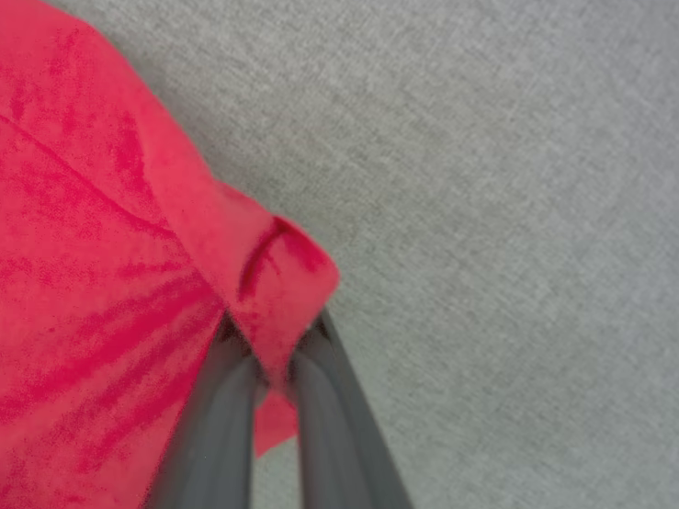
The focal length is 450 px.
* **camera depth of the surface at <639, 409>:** 7 in
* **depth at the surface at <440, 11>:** 5 in
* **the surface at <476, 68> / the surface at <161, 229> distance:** 4 in
